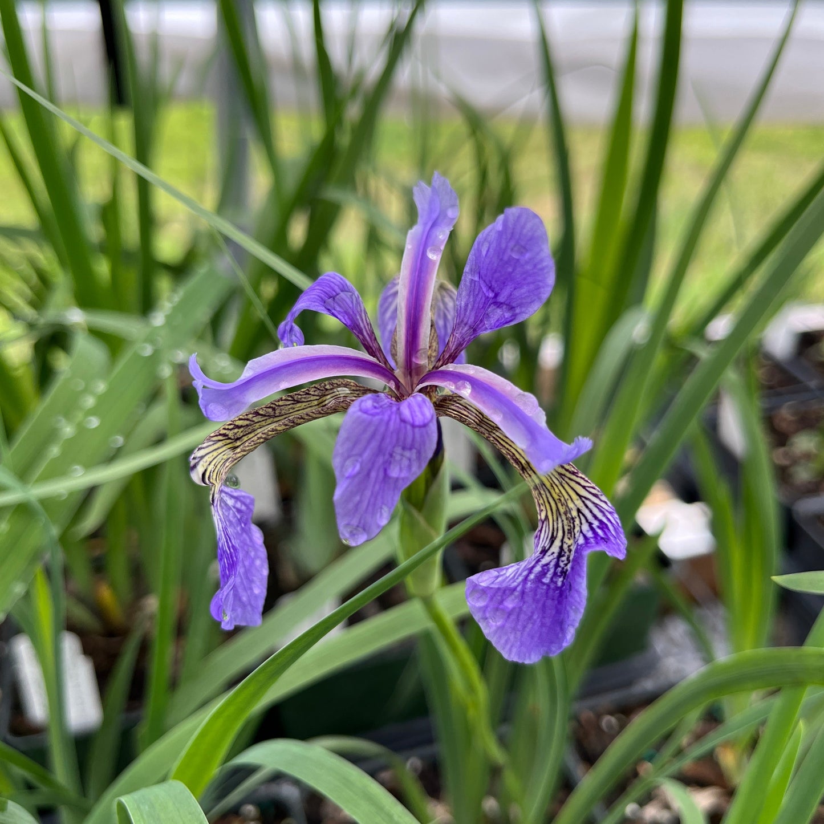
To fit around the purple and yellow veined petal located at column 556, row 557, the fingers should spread three centimetres.
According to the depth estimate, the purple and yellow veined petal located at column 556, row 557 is twenty-two centimetres from the camera.
